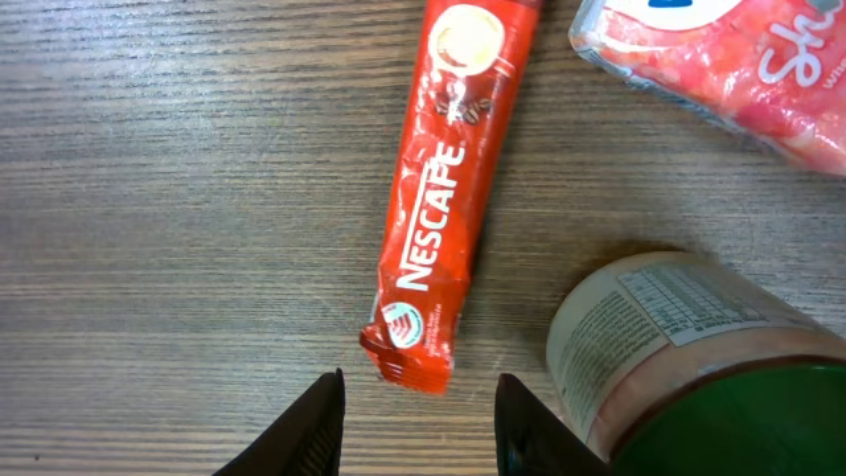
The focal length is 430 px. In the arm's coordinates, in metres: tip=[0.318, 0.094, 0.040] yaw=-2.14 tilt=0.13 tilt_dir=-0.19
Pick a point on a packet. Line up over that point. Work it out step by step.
Packet: pixel (477, 35)
Spot straight below the gripper: (425, 311)
Error right in the picture ~ 0.013 m
Error up in the picture ~ 0.078 m
Picture right, in the arm's axes = (cos(yaw), sin(yaw)) = (cos(-2.14), sin(-2.14)) = (-0.539, -0.842)
Picture up, in the arm's axes = (-sin(yaw), cos(yaw)) = (0.842, -0.539)
Move = error right * picture right + error up * picture up = 0.013 * (-0.539, -0.842) + 0.078 * (0.842, -0.539) = (0.059, -0.053) m
Goal = tip + move = (0.318, 0.094) + (0.059, -0.053) = (0.377, 0.041) m
Length of the move = sqrt(0.059**2 + (-0.053)**2) = 0.079 m
Lined up before the move (within 0.02 m)? 0.079 >= 0.02, so no
